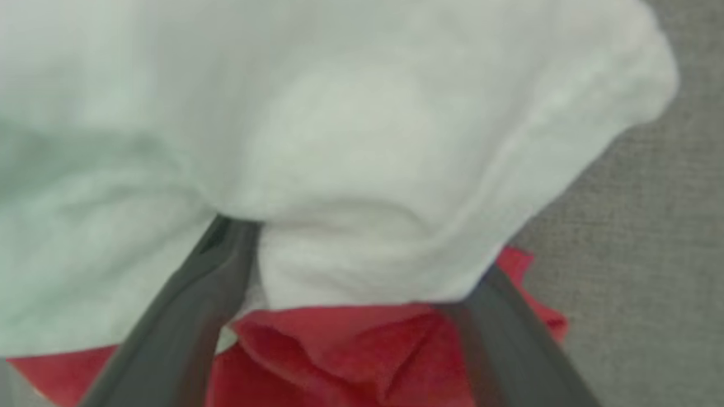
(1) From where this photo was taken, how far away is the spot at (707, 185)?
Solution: 9.2 cm
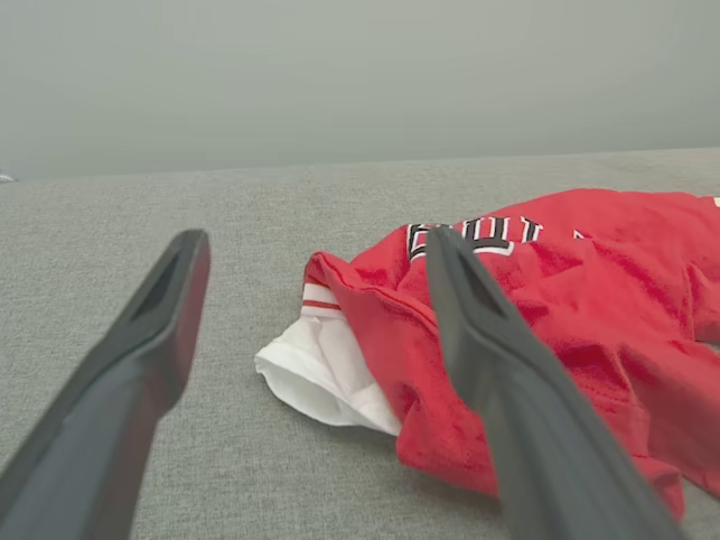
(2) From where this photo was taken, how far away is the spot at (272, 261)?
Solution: 34.9 cm
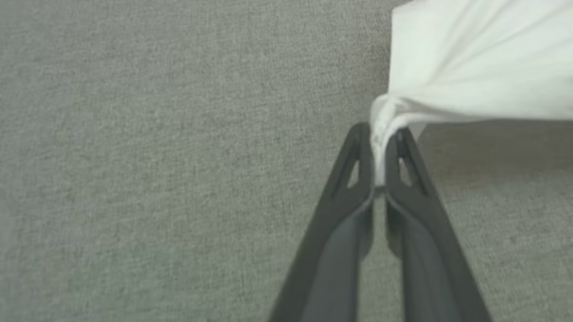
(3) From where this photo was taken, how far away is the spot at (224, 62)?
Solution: 19.2 cm
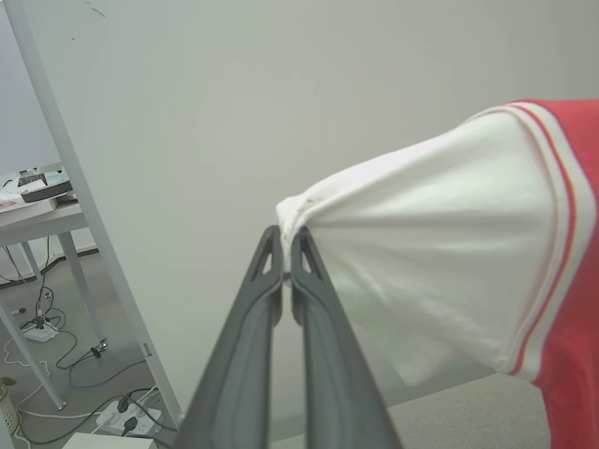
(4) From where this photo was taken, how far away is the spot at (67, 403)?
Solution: 108.3 cm
